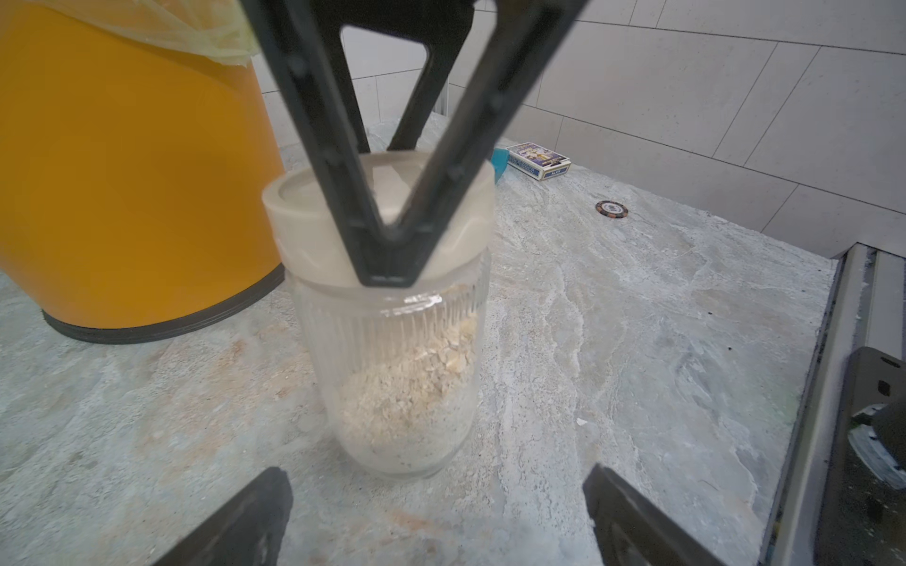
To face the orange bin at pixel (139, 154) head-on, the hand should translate 18.2 cm left and 7.4 cm up.
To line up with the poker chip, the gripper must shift right.
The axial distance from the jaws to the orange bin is 14.6 cm.
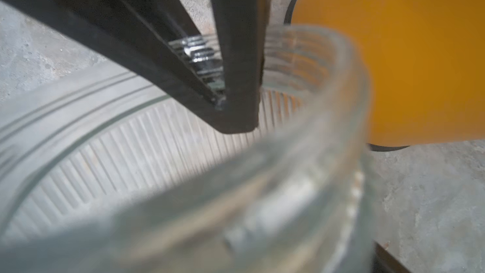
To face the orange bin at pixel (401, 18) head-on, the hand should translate 10.4 cm right and 7.3 cm up.
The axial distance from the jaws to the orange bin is 8.8 cm.
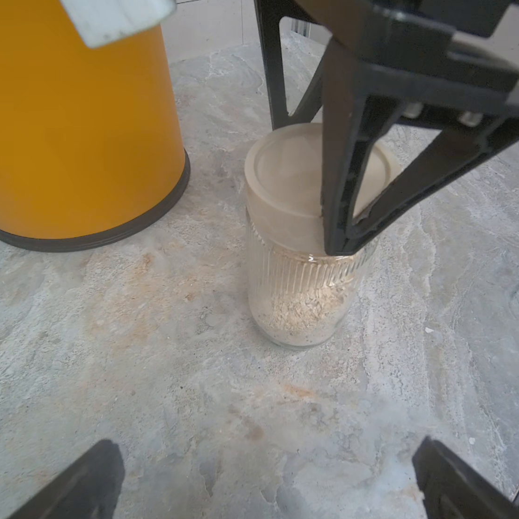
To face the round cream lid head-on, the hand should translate 0.7 cm right and 6.4 cm up.
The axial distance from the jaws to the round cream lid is 10.6 cm.
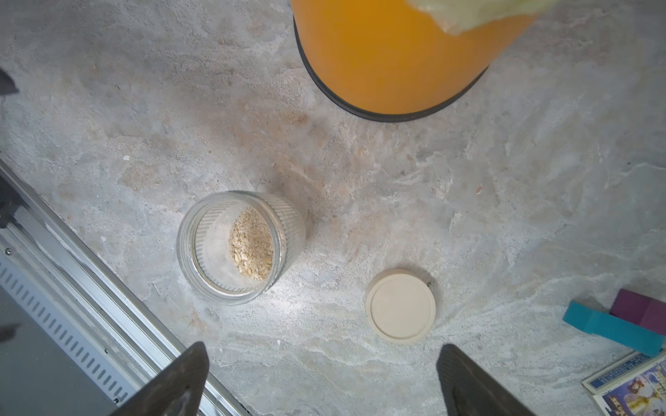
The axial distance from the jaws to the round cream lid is 14.9 cm.
